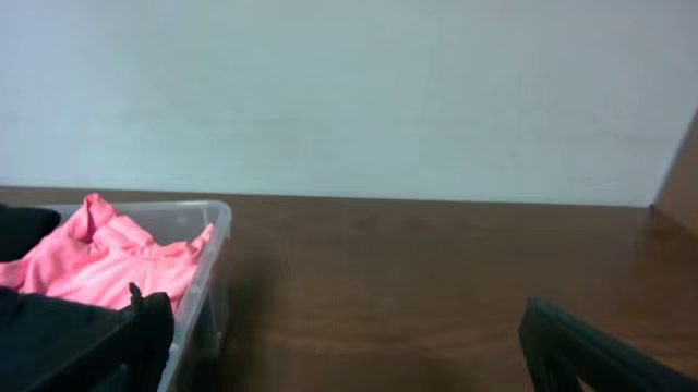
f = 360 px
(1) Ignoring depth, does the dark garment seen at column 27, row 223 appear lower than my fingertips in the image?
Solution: No.
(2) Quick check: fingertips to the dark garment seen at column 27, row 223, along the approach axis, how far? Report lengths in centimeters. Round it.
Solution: ~20 cm.
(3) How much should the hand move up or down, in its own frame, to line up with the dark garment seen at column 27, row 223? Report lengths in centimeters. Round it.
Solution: Down 8 cm.
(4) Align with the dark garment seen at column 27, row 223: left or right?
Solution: Left.
